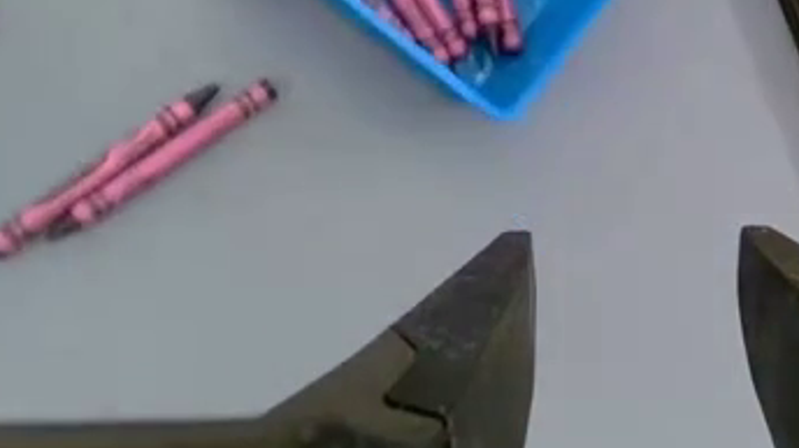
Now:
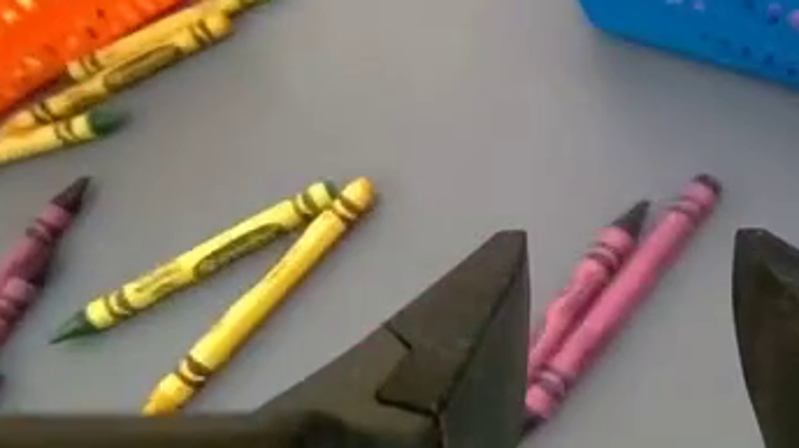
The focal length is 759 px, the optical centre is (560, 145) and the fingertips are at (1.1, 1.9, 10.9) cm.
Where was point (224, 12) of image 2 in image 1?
out of view
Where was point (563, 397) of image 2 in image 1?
[103, 215]
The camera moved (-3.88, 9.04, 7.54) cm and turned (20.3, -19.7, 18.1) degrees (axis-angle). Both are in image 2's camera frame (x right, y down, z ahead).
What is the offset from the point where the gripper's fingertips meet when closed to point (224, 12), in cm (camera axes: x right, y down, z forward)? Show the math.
In image 1: out of view, so can't triangulate
Estimated depth: about 27.8 cm
Right of the camera = (x - centre x) * depth / focal length = (224 - 560) * 27.8 / 759 = -12.3 cm
Down from the camera = (y - centre y) * depth / focal length = (12 - 145) * 27.8 / 759 = -4.9 cm
Offset = (right, down, depth) - fingertips = (-12.3, -4.9, 27.8) - (1.1, 1.9, 10.9) = (-13.4, -6.8, 16.9) cm
Would the fingertips close on that exact spot? no
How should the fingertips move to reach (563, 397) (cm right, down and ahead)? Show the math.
In image 1: (103, 215)
Lens distortion: small
With the camera's turn undone = (103, 215) rotated by (-20.3, 19.7, -18.1) degrees = (457, 581)
Disparity in y = 581 - 397 = 184 px
Pixels from centre = 581 - 145 = 436 px
Depth = (focal length * move down - pixels from centre * move ahead) / disparity = (759 * 9.04 - 436 * 7.54) / 184 = (6861.36 - 3287.44) / 184 = 3573.92 / 184 = 19.4 cm
Right of the camera = (x - centre x) * depth / focal length = (563 - 560) * 19.4 / 759 = 0.1 cm
Down from the camera = (y - centre y) * depth / focal length = (397 - 145) * 19.4 / 759 = 6.4 cm
Offset = (right, down, depth) - fingertips = (0.1, 6.4, 19.4) - (1.1, 1.9, 10.9) = (-1.0, 4.5, 8.5) cm
Would the fingertips close on that exact spot? no
